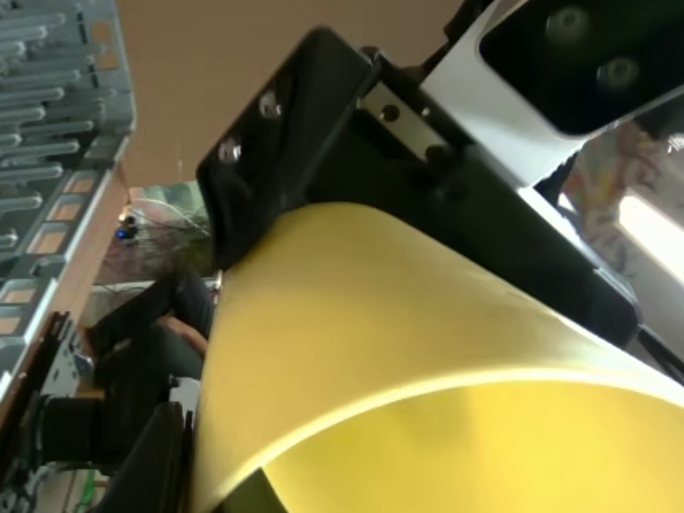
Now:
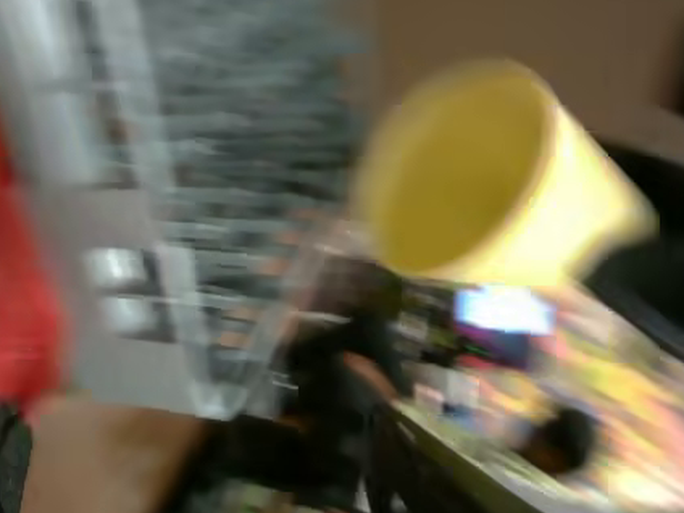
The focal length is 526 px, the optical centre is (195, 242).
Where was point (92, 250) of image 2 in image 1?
out of view
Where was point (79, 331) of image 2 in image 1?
out of view
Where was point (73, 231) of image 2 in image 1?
out of view
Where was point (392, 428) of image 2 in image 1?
on the gripper
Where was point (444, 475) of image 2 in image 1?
on the gripper
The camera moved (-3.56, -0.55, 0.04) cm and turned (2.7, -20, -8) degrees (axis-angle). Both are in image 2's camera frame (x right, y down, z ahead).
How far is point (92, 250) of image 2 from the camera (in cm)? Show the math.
Match in image 1: out of view, so can't triangulate
Estimated depth ~ 28.5 cm
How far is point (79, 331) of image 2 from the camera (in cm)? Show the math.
Match in image 1: out of view, so can't triangulate
Estimated depth ~ 32.4 cm
